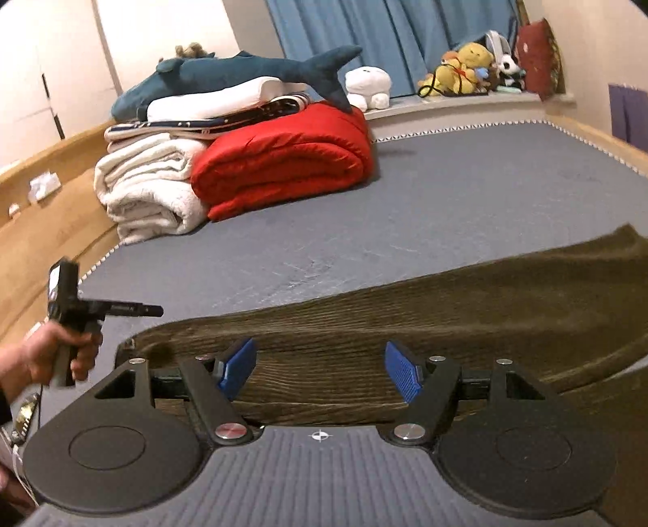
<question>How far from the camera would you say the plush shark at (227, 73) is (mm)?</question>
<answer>It's 886 mm away.</answer>
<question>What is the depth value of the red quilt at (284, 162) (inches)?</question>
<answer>32.4 in or so.</answer>
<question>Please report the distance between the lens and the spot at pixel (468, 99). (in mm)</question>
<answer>About 1035 mm from the camera.</answer>
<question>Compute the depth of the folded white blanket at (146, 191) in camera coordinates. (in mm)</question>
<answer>It's roughly 942 mm from the lens.</answer>
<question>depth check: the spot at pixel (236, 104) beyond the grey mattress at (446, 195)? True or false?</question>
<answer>True.</answer>
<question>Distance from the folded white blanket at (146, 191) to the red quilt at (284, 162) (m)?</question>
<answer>0.546 m or so.</answer>
